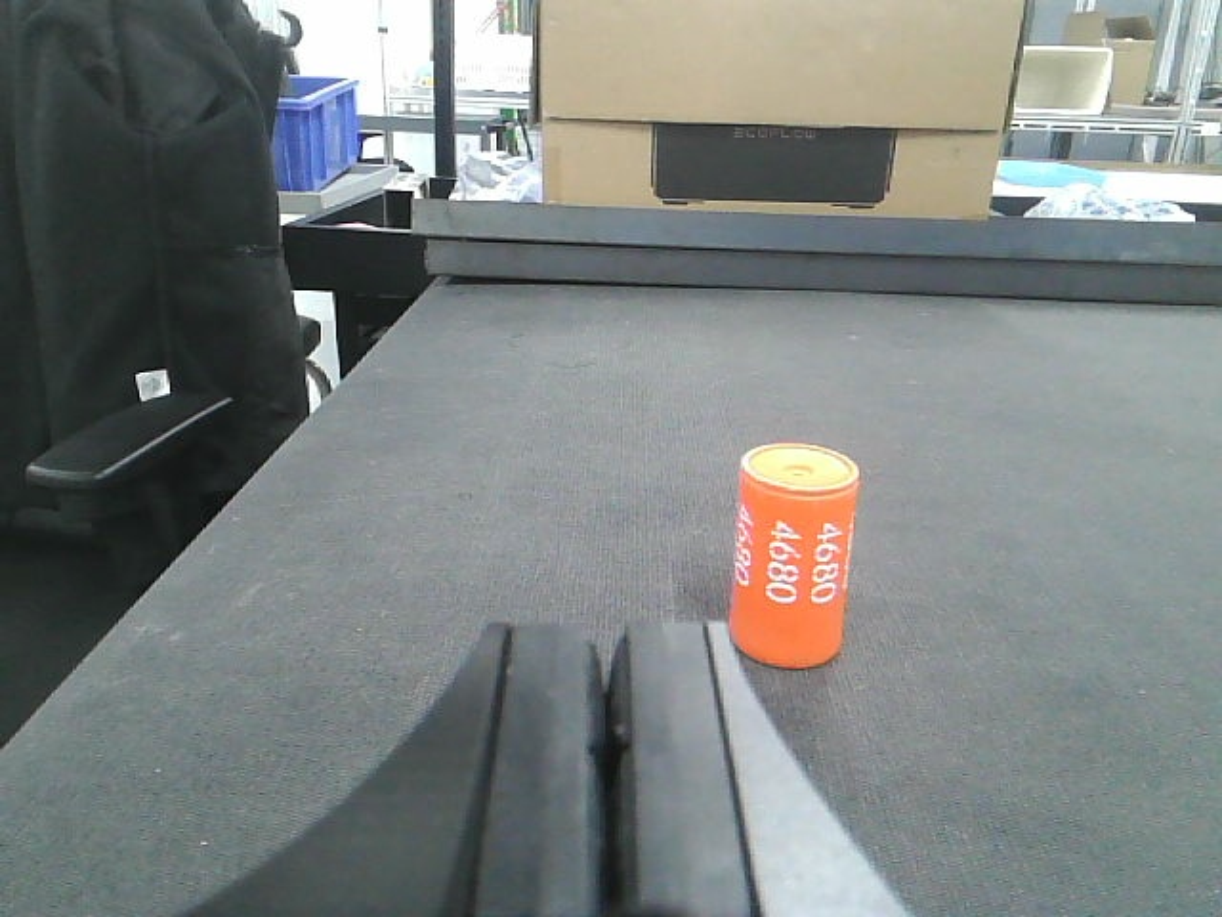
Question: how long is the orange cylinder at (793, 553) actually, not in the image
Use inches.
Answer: 3.5 inches end to end.

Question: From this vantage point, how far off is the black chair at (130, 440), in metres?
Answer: Roughly 0.813 metres from the viewpoint.

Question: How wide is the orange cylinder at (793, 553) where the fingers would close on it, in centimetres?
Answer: About 4.5 centimetres.

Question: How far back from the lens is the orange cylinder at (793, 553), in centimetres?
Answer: The camera is 35.3 centimetres from the orange cylinder at (793, 553).

